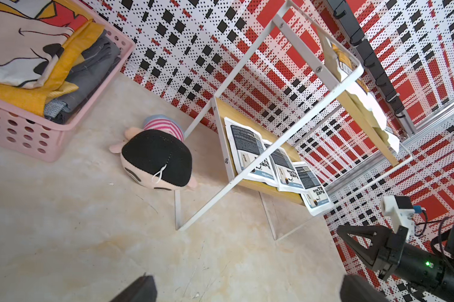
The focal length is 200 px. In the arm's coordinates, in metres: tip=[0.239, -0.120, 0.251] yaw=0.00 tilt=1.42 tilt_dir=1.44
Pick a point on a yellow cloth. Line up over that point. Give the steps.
Yellow cloth: at (29, 99)
Spot straight below the gripper: below the picture
Gap right in the picture: about -0.204 m
Gap up in the picture: about 0.195 m
Picture right, in the arm's axes = (cos(yaw), sin(yaw)) = (cos(0.00), sin(0.00)) = (1.000, 0.000)
Picture up, in the arm's axes = (-sin(yaw), cos(yaw)) = (0.000, 1.000)
Move = gap right * picture right + gap up * picture up = -0.204 * (1.000, 0.000) + 0.195 * (0.000, 1.000) = (-0.204, 0.195) m
Goal = tip + move = (0.239, -0.120) + (-0.204, 0.195) = (0.035, 0.075) m
Length of the move = sqrt((-0.204)^2 + 0.195^2) = 0.282 m
Lined up before moving (within 0.02 m)? 0.282 >= 0.02, so no
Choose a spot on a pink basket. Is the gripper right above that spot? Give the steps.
Pink basket: at (13, 126)
Spot straight below the gripper: below the picture
Gap right in the picture: about -0.202 m
Gap up in the picture: about 0.177 m
Picture right, in the arm's axes = (cos(yaw), sin(yaw)) = (cos(0.00), sin(0.00)) = (1.000, 0.000)
Picture up, in the arm's axes = (-sin(yaw), cos(yaw)) = (0.000, 1.000)
Move = gap right * picture right + gap up * picture up = -0.202 * (1.000, 0.000) + 0.177 * (0.000, 1.000) = (-0.202, 0.177) m
Goal = tip + move = (0.239, -0.120) + (-0.202, 0.177) = (0.037, 0.057) m
Length of the move = sqrt((-0.202)^2 + 0.177^2) = 0.269 m
Lined up (within 0.02 m)? 0.269 >= 0.02, so no
